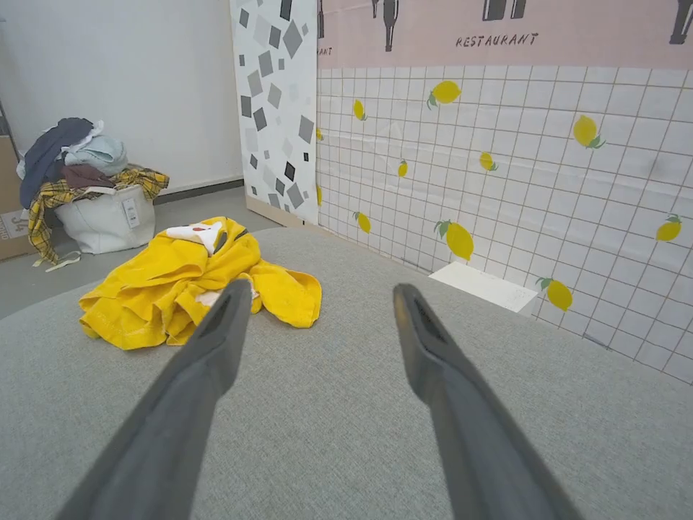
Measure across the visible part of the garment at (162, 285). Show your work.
Real size ≈ 23.0 cm
Opposite edges: (82, 297), (286, 269)
Size in the image = sqrt((286 - 82)^2 + (297 - 269)^2) = 206 px
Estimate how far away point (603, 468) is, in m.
0.216
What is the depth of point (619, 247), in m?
0.663
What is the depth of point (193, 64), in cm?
168.2
